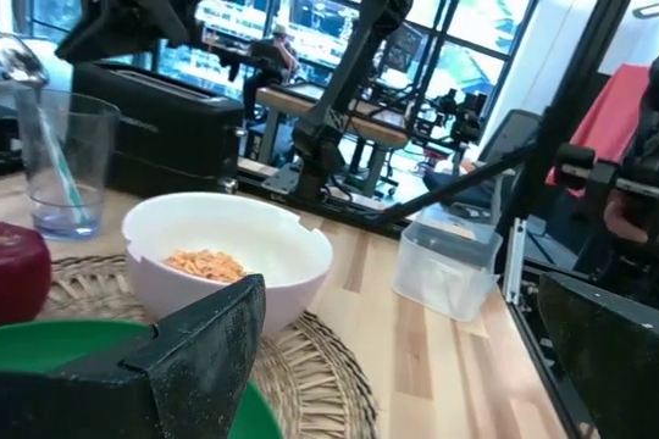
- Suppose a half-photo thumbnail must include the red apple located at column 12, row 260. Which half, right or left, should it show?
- left
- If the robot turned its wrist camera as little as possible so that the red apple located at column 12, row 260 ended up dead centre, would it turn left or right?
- left
